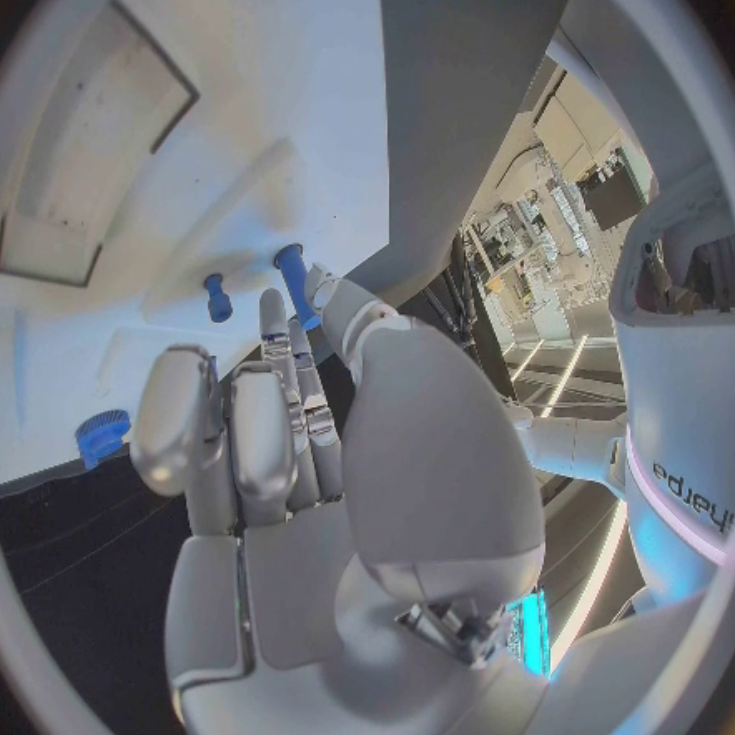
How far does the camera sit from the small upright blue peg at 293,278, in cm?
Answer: The small upright blue peg at 293,278 sits about 12.6 centimeters away.
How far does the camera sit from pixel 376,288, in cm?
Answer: Pixel 376,288 sits about 34.9 centimeters away.
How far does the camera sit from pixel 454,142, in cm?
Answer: Pixel 454,142 sits about 13.4 centimeters away.
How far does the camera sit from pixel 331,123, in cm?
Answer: Pixel 331,123 sits about 7.7 centimeters away.
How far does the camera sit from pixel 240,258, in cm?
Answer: Pixel 240,258 sits about 10.9 centimeters away.
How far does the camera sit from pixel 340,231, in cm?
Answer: Pixel 340,231 sits about 15.7 centimeters away.
